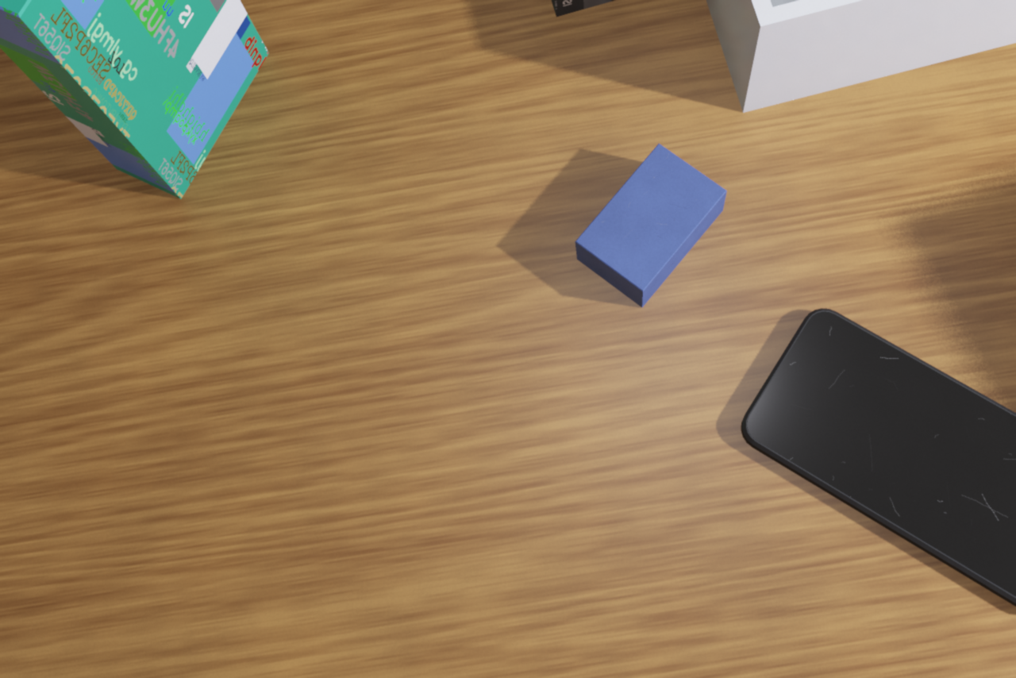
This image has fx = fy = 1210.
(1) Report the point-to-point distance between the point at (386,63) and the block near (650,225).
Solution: 15.7cm
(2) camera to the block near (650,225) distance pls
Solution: Depth: 52.1cm.
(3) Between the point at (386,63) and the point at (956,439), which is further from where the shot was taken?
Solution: That's the point at (386,63).
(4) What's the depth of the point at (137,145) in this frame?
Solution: About 51.7cm.
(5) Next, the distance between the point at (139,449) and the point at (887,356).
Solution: Approximately 32.7cm.
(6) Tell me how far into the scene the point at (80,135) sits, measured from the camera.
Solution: I'd say 58.5cm.
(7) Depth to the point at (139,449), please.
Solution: The camera is 53.7cm from the point at (139,449).
